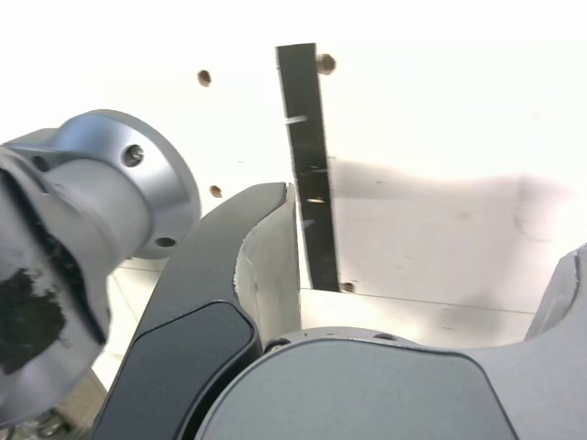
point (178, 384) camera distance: 2.4 in
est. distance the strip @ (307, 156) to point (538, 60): 4.2 in
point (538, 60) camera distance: 5.6 in
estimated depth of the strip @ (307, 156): 7.6 in
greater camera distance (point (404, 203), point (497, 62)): point (404, 203)
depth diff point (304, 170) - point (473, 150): 1.2 in
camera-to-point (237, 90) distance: 7.3 in
